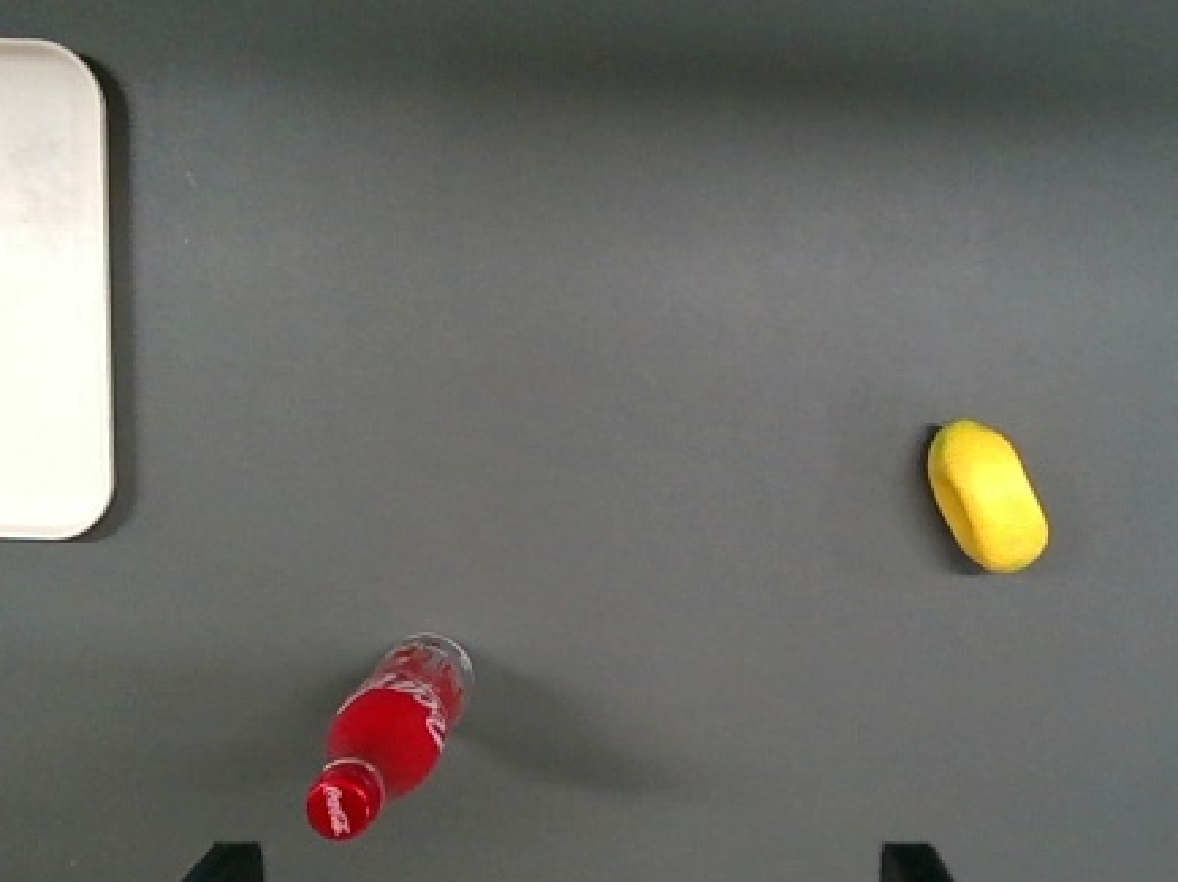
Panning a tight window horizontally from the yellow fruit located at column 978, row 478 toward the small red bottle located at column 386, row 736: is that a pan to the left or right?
left

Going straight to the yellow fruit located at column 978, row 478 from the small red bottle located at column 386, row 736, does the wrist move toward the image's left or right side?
right

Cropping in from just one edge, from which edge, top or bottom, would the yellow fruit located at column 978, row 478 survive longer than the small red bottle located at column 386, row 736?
bottom

